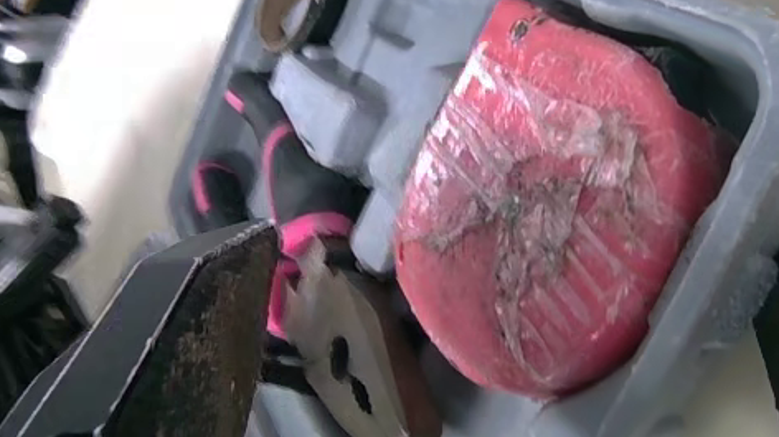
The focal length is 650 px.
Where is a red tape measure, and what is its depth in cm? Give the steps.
Pixel: (553, 233)
Opposite edges: (464, 372), (629, 50)
Size in pixels = √((629 − 464)² + (372 − 50)²) = 362 px
Actual size ≈ 5.6 cm
Distance = focal length × actual size ÷ size in pixels = 650 × 5.6 ÷ 362 = 10.1 cm
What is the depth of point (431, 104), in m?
0.13
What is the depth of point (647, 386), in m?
0.08
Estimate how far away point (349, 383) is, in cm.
12.9
